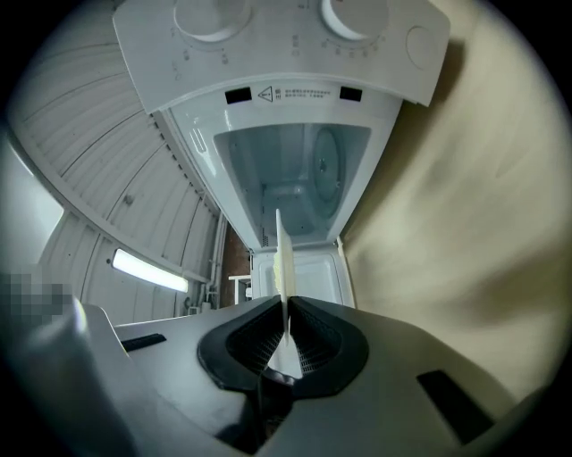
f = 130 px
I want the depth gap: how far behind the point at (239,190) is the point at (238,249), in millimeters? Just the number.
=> 3076
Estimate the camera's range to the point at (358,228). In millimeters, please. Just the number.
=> 289
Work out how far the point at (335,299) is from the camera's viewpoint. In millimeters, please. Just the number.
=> 314
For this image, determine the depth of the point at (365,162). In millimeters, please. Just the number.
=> 170
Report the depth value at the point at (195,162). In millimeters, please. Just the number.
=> 132
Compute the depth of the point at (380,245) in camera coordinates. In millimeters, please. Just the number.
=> 223
